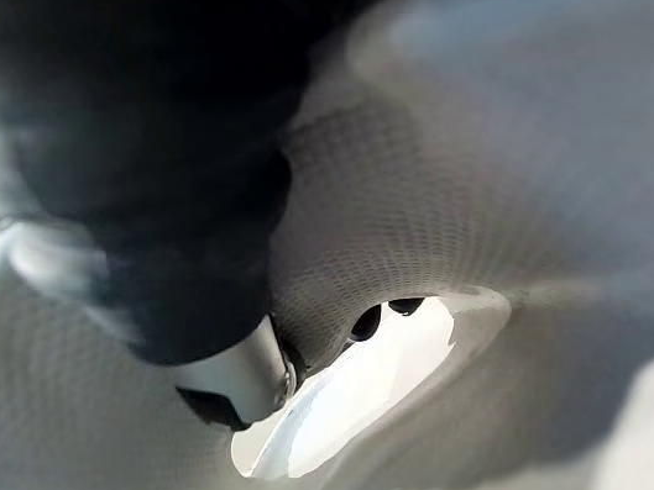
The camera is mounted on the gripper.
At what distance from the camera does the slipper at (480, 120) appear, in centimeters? 6.4 centimeters or so.
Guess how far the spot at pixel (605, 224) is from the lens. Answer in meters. Maybe 0.077 meters.
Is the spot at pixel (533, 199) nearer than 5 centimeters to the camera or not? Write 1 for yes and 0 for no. 0
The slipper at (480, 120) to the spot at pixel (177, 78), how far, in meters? Roughly 0.049 meters in a straight line.
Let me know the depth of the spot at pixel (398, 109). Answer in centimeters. It's about 6.3 centimeters away.
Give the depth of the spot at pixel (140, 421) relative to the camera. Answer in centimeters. Approximately 6.9 centimeters.
